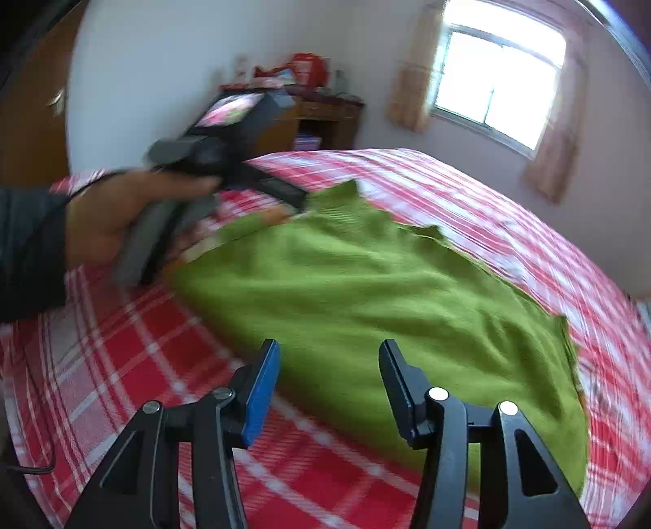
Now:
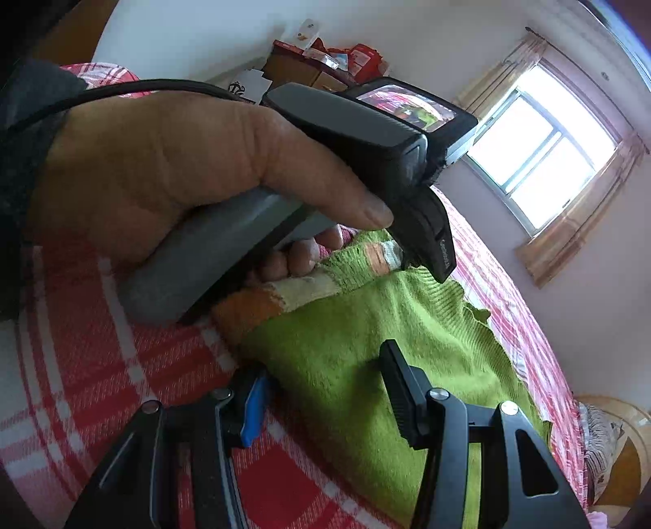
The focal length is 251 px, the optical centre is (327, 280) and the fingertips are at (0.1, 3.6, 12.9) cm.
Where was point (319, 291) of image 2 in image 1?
[206, 247]
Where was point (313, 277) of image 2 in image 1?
[204, 240]
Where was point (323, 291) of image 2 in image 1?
[209, 246]
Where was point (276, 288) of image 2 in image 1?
[186, 253]
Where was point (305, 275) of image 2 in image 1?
[200, 240]
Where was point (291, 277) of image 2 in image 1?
[194, 244]
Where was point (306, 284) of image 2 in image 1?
[200, 245]
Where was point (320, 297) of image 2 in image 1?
[207, 250]
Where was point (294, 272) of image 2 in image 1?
[193, 241]
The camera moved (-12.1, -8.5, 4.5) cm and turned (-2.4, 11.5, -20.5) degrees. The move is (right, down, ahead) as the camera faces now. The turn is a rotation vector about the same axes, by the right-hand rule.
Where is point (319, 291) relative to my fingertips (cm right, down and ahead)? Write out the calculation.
Match in image 1: (206, 247)
Lens distortion: too large to triangulate
Depth by eye ≈ 13.1 cm
Right of the camera = (x - centre x) * depth / focal length = (319 - 327) * 13.1 / 251 = -0.4 cm
Down from the camera = (y - centre y) * depth / focal length = (291 - 280) * 13.1 / 251 = 0.6 cm
From the fingertips = (right, down, depth) - fingertips = (-0.4, 0.6, 13.1) - (0.1, 3.6, 12.9) = (-0.5, -3.0, 0.2) cm
Between the fingers? no
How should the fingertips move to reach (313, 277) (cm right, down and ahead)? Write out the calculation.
Match in image 1: (204, 240)
Lens distortion: too large to triangulate
Depth by eye ≈ 13.5 cm
Right of the camera = (x - centre x) * depth / focal length = (313 - 327) * 13.5 / 251 = -0.8 cm
Down from the camera = (y - centre y) * depth / focal length = (277 - 280) * 13.5 / 251 = -0.2 cm
From the fingertips = (right, down, depth) - fingertips = (-0.8, -0.2, 13.5) - (0.1, 3.6, 12.9) = (-0.9, -3.8, 0.6) cm
Between the fingers? no
